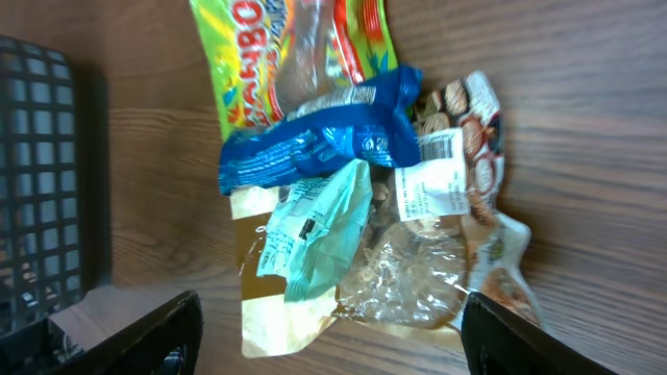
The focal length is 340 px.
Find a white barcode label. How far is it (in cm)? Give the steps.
Pixel: (431, 197)
Edges: (426, 136), (434, 216)
Span in the image = √((434 − 426)² + (216 − 136)²) = 80 px
Physical span ≈ 4.6 cm
Depth = focal length × physical span ÷ span in the image = 340 × 4.6 ÷ 80 = 19.5 cm
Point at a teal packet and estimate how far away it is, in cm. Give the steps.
Pixel: (316, 224)
Edges: (290, 300), (333, 174)
Span in the image = √((333 − 290)² + (300 − 174)²) = 133 px
Physical span ≈ 6.9 cm
Depth = focal length × physical span ÷ span in the image = 340 × 6.9 ÷ 133 = 17.6 cm
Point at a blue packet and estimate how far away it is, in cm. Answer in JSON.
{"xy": [350, 125], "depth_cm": 18.0}
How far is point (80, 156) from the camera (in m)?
0.437
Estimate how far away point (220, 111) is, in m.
0.299
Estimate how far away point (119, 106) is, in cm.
44.1
